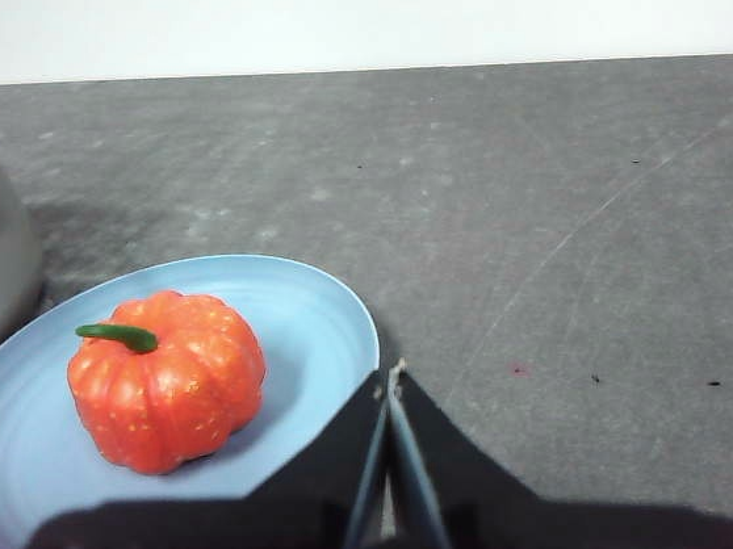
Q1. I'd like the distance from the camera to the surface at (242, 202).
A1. about 18.8 in

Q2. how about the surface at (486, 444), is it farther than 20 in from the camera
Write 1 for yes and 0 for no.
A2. 0

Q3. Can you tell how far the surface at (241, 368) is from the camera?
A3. about 10.0 in

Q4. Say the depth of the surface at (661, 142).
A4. about 19.0 in

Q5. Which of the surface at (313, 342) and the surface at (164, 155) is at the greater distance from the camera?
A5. the surface at (164, 155)

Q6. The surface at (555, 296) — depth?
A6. about 13.2 in

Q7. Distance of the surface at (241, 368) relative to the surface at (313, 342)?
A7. about 2.8 in

